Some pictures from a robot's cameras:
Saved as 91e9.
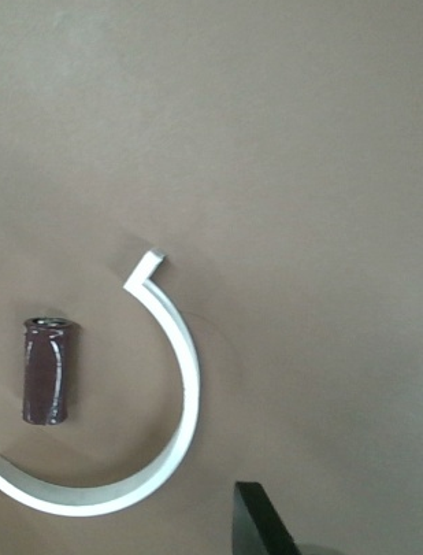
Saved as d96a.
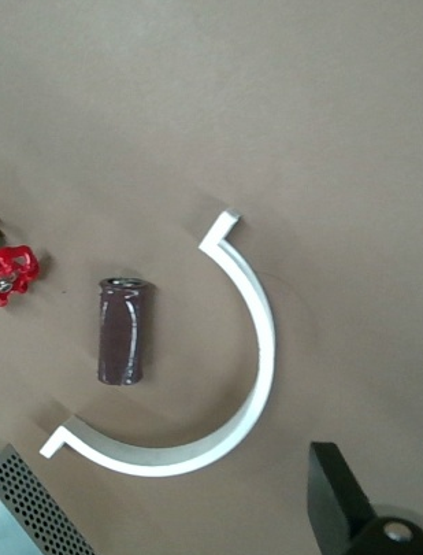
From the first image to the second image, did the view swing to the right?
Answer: no
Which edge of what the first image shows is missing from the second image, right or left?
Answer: right
